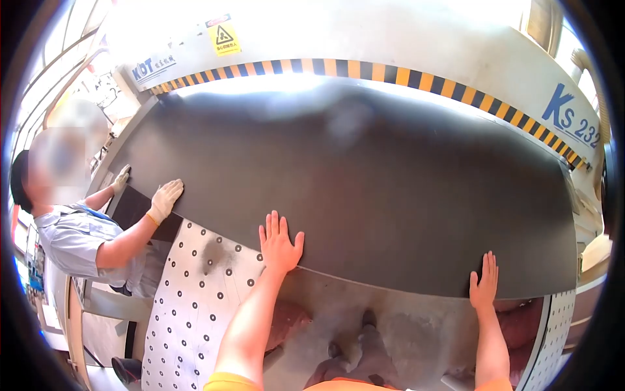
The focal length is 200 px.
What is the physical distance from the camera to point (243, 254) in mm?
527

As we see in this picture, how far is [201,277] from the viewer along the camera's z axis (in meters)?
0.50

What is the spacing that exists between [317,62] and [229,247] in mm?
781

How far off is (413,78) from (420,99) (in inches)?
3.55

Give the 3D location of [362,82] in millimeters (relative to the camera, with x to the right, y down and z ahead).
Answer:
(204, -443, 726)

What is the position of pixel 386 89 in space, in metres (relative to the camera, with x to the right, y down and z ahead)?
(0.293, -0.401, 0.693)

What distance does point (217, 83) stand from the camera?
96.3cm

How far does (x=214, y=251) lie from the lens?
53.9 cm

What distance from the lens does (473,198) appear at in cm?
63.5

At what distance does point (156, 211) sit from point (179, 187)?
0.14 metres

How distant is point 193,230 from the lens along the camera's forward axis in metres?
0.59

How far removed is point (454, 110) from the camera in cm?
64.0

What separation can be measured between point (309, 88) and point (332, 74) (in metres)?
0.12

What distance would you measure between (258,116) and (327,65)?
0.37 meters

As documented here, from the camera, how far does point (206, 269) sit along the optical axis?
0.51 m

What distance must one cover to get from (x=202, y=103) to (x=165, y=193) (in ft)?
2.17

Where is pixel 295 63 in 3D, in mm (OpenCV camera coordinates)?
(-81, -559, 756)

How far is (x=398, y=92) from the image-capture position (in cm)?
67.9
